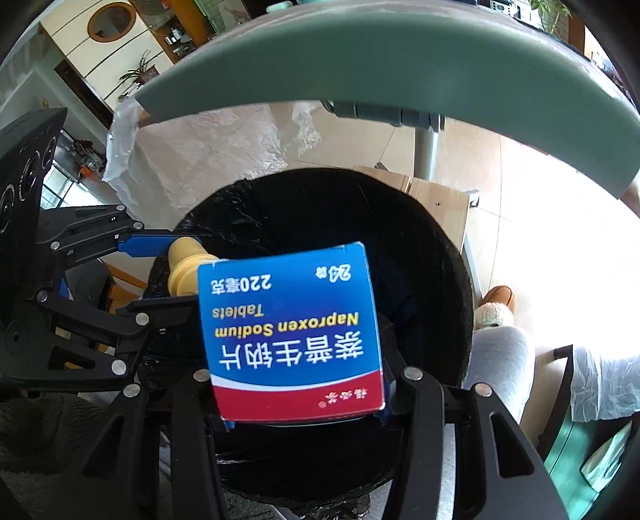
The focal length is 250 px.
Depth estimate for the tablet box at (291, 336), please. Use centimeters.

Roughly 6.7 cm.

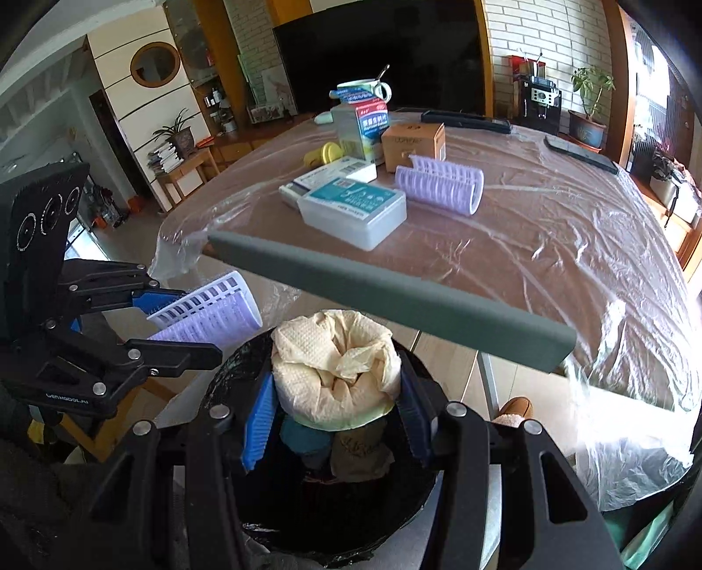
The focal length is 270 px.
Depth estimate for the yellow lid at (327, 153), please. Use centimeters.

Roughly 28.6 cm.

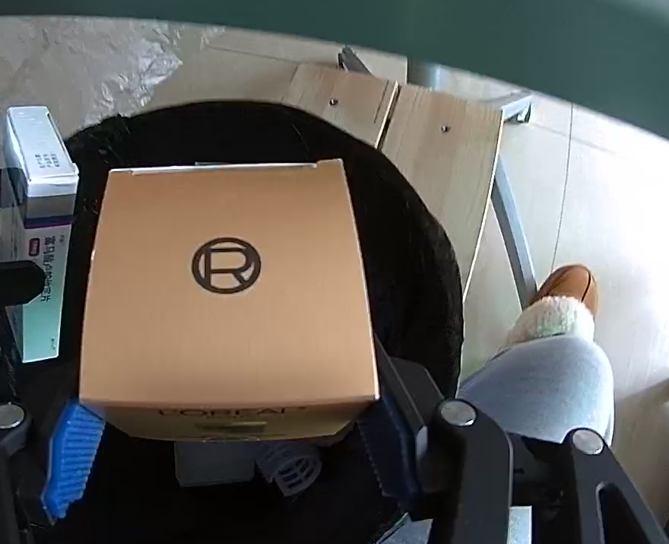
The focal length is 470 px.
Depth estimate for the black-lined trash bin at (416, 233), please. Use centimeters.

Roughly 18.4 cm.

